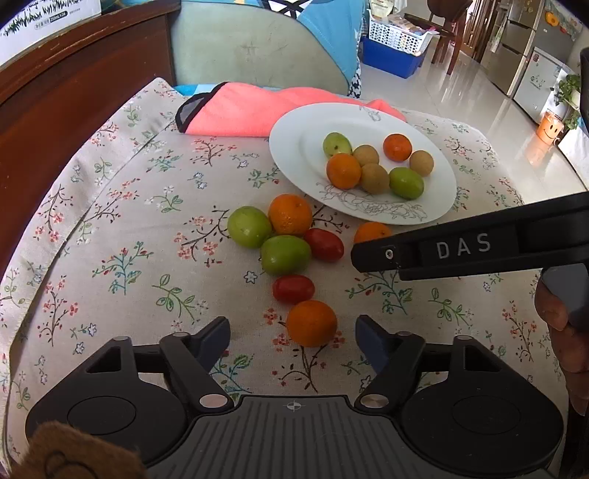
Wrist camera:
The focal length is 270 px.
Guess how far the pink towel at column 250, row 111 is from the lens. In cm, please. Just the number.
28.9

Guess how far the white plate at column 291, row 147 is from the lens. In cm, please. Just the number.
26.1

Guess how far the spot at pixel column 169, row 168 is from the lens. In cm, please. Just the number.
25.4

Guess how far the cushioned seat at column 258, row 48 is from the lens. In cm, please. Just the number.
35.6

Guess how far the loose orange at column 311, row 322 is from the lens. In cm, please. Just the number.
15.8

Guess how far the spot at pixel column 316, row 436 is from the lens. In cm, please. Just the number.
4.9

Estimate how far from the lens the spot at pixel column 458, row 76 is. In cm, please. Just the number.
183.6

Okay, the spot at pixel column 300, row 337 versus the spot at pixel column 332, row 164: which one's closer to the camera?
spot at pixel column 300, row 337

